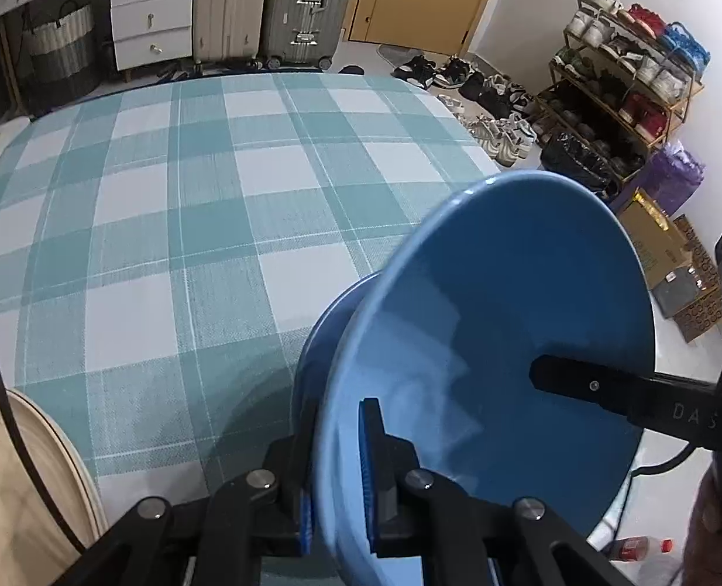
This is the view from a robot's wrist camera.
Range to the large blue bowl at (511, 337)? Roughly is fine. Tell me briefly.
18 centimeters, roughly.
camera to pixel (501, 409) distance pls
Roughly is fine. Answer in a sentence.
Pixel (501, 409) sits about 18 centimeters away.
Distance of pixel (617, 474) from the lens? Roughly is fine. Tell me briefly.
13 centimeters, roughly.
